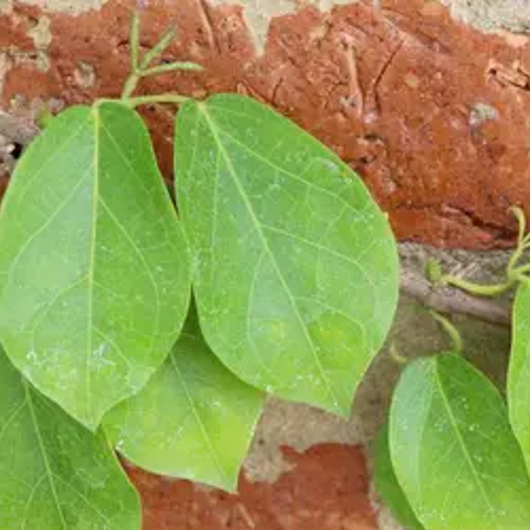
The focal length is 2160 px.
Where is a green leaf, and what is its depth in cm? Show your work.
Position in the image: (87, 263)
Edges: (83, 425), (92, 107)
Apparent span = √((92 − 83)² + (425 − 107)²) = 318 px
True span ≈ 8.0 cm
Depth = focal length × true span / apparent span = 2160 × 8.0 / 318 = 54.3 cm
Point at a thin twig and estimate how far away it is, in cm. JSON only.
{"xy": [503, 319], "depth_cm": 60.1}
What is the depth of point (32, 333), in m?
0.540
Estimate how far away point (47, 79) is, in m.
0.595
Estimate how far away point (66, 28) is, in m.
0.593
